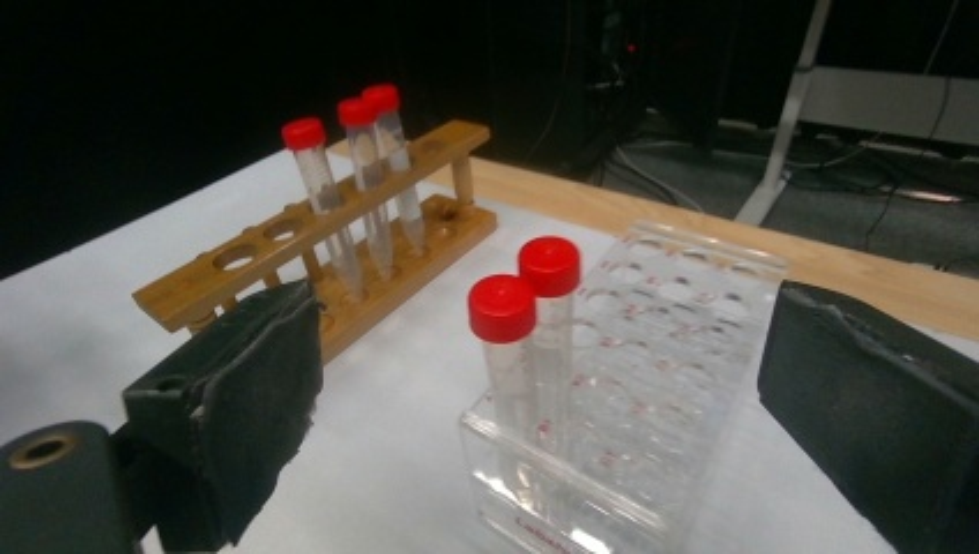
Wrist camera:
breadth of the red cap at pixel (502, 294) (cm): 1.9
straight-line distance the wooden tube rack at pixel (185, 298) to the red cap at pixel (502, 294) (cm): 16.4
